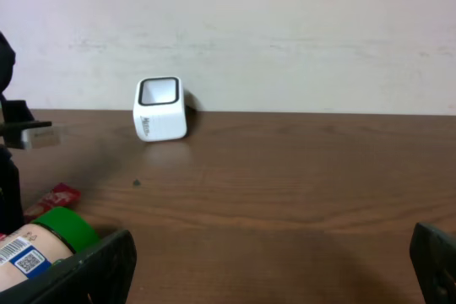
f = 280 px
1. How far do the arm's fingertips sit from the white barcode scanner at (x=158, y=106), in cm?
43.6 cm in a straight line.
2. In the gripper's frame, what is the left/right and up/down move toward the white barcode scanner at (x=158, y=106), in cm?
The in-plane displacement from the gripper axis to the white barcode scanner at (x=158, y=106) amounts to 19.2 cm to the left and 5.5 cm down.
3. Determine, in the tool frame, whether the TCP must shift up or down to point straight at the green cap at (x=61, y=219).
In the gripper's frame, pointing straight at the green cap at (x=61, y=219) requires the gripper to move down.
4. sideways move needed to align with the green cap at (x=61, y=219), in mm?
Roughly 186 mm to the left for the green cap at (x=61, y=219).
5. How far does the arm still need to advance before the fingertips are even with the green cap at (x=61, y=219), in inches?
The green cap at (x=61, y=219) is 4.8 in ahead.
